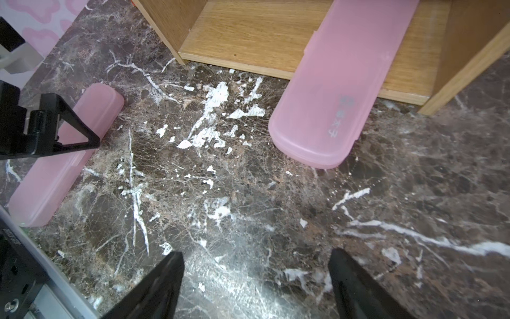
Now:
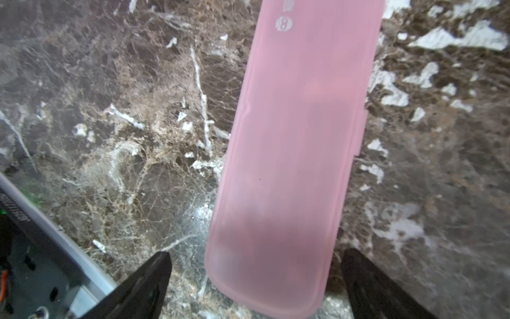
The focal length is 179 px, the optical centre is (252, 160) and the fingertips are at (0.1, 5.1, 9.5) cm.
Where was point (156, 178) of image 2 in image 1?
[101, 204]
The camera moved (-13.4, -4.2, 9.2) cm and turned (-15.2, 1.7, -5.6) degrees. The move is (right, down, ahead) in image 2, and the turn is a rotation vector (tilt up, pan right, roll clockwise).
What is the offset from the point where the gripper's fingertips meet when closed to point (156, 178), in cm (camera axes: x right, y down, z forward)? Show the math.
Match in image 1: (101, 204)
Lens distortion: small
Without the rotation = (101, 204) rotated by (15.2, -1.7, 5.6) degrees = (93, 141)
Parallax in x = 93 − 156 = -63 px
Pixels from centre = 93 − 252 = -159 px
Depth = (focal length × move right − pixels from centre × move ahead) ÷ parallax = (179 × (-13.4) − (-159) × 9.2) ÷ (-63) = (-2398.6 − (-1462.8)) ÷ (-63) = -935.8 ÷ (-63) = 14.9 cm
Right of the camera = (x − centre x) × depth ÷ focal length = (156 − 252) × 14.9 ÷ 179 = -8.0 cm
Down from the camera = (y − centre y) × depth ÷ focal length = (178 − 160) × 14.9 ÷ 179 = 1.5 cm
From the fingertips = (right, down, depth) − fingertips = (-8.0, 1.5, 14.9) − (0.1, 5.1, 9.5) = (-8.1, -3.6, 5.4) cm
Would closing now pinch that exact spot? no
